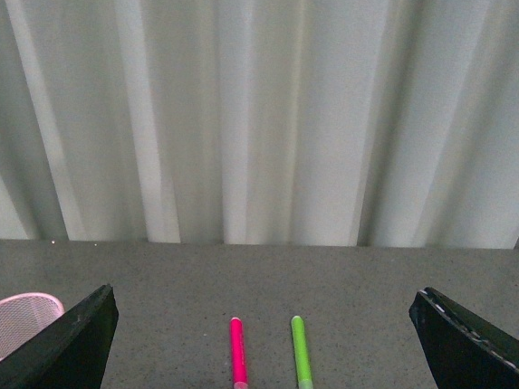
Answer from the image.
Question: Lining up with the green marker — what's the left/right and up/down move for the gripper? Answer in millimeters.
Answer: Roughly 79 mm right and 285 mm down.

Question: fingers to the pink pen how far
Answer in millimeters.
Answer: About 364 mm from the pink pen.

Question: Forward gap along the gripper's pointing direction between gripper tips and the green marker? Answer in millimeters.
Answer: Still 246 mm.

